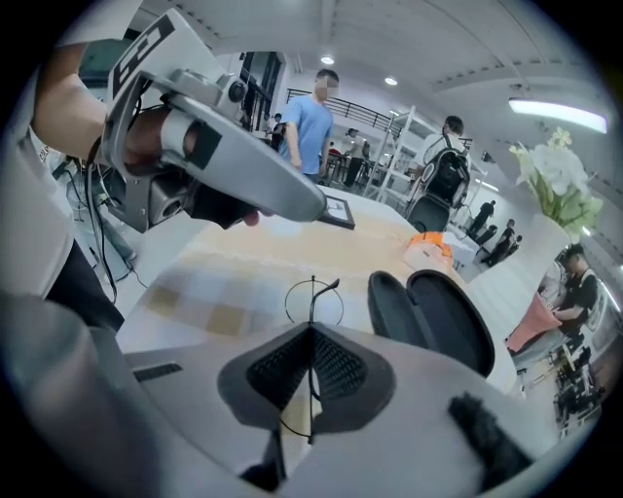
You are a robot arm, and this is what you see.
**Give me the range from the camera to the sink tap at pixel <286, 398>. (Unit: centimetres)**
sink tap not found

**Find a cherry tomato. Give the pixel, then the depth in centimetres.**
not in this picture

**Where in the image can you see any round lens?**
<313, 301>

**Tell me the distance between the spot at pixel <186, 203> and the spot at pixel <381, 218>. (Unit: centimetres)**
53.7 cm

